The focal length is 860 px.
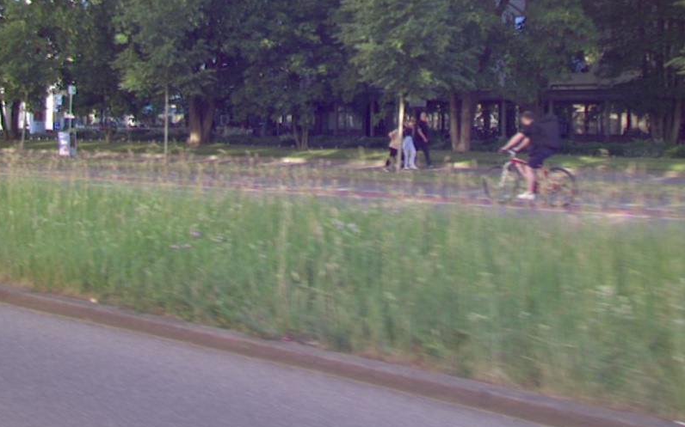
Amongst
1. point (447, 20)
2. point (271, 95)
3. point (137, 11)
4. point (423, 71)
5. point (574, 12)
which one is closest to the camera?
point (447, 20)

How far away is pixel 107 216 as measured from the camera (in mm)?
8819

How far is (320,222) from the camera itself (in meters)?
7.57

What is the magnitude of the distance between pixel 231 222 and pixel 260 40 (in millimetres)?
25675

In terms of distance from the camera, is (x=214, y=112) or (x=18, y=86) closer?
(x=18, y=86)

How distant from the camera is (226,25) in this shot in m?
35.1

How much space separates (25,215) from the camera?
815 cm

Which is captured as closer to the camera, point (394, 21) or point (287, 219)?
point (287, 219)

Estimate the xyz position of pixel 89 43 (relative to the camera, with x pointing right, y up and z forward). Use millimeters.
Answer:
(-10442, 6777, 34378)

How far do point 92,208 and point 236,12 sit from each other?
2604cm

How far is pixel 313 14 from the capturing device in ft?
113

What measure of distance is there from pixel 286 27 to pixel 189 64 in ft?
29.7

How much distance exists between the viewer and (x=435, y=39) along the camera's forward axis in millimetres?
23179

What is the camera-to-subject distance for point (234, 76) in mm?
38992

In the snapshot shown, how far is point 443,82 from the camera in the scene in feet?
80.1

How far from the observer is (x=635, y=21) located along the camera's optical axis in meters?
42.8

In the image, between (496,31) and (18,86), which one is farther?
(18,86)

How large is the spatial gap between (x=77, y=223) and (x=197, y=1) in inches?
1000

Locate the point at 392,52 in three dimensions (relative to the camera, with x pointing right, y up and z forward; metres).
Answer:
(1.37, 4.24, 23.09)

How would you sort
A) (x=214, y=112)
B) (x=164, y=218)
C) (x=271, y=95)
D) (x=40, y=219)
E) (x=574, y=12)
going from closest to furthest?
(x=164, y=218) → (x=40, y=219) → (x=574, y=12) → (x=271, y=95) → (x=214, y=112)

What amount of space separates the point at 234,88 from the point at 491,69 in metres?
13.9

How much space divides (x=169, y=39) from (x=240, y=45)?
4972mm

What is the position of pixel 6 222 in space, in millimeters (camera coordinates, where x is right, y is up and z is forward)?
(-3520, -98, 8903)
